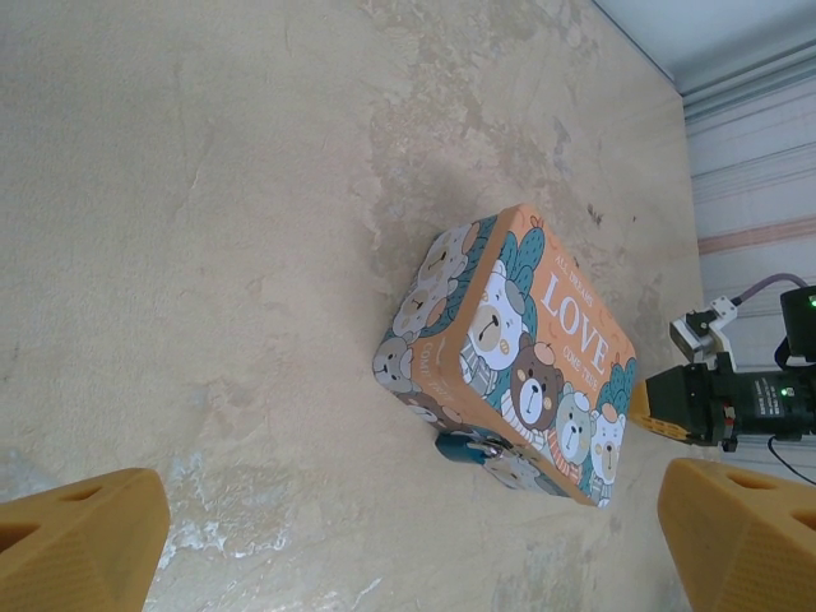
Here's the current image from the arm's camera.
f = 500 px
Along the tool axis, the tiny teal padlock at (459, 448) sits beyond the tool tip by 175 mm.
The left/right gap between the gripper fingers and the tiny teal padlock at (459, 448) measures 34 mm to the right.
